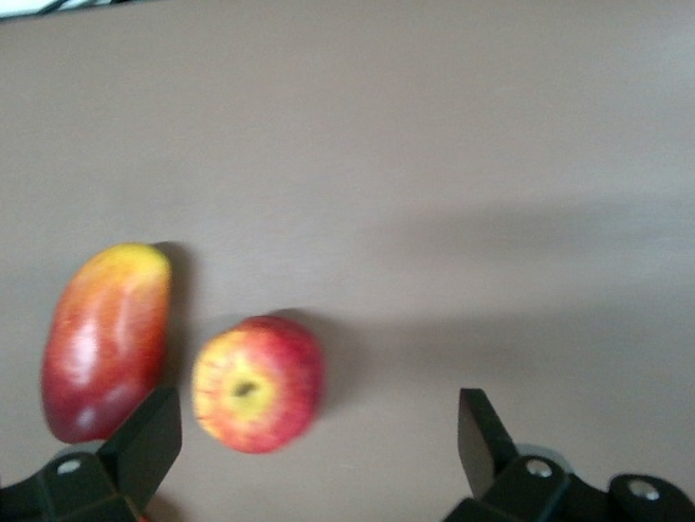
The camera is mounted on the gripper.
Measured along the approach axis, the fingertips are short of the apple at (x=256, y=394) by 7 centimetres.
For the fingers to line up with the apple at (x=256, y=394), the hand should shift 4 centimetres to the left.
